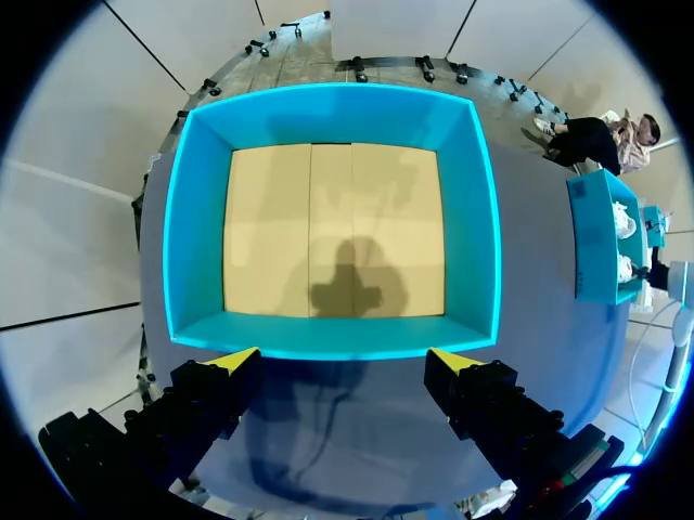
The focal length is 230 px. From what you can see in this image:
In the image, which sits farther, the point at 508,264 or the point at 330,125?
the point at 508,264

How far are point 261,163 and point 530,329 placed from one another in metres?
0.604

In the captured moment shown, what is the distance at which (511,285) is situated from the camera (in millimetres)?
346

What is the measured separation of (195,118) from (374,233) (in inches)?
12.37

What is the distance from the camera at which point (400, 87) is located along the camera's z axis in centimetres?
20.2

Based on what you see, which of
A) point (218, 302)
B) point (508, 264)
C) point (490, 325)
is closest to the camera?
point (490, 325)

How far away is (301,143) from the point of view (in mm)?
335

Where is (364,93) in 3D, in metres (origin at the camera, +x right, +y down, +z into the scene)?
(0.024, -0.203, 0.215)

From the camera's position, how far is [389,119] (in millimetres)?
265

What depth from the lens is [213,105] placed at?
205 millimetres

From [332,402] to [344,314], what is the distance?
0.534ft

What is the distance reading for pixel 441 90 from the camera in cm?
115.1

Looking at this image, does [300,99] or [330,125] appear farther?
[330,125]

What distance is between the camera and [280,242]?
338 mm

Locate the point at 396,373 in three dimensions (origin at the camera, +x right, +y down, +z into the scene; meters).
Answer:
(0.085, 0.179, 0.345)

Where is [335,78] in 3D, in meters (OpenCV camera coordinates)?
(-0.063, -1.267, 1.173)

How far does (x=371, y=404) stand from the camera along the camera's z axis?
1.129 ft

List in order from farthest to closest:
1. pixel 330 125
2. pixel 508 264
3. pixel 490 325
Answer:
pixel 508 264, pixel 330 125, pixel 490 325

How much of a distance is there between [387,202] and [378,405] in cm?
34.2

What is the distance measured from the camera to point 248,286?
13.29 inches

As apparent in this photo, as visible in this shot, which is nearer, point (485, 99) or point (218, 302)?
point (218, 302)

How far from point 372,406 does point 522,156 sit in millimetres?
592

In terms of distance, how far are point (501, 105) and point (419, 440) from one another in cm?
204.3
